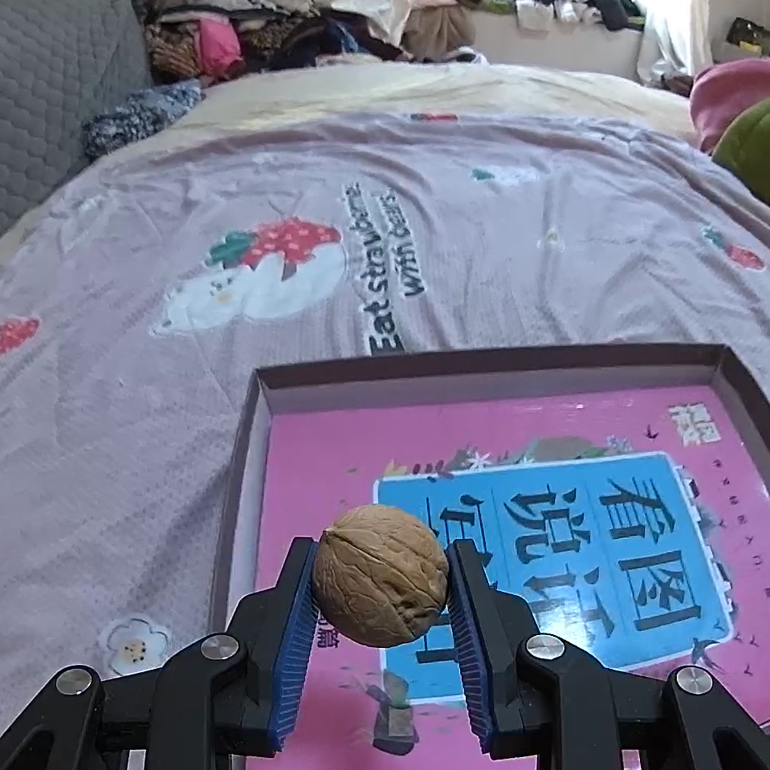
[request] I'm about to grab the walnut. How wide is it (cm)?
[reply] 2.9 cm
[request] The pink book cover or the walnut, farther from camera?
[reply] the pink book cover
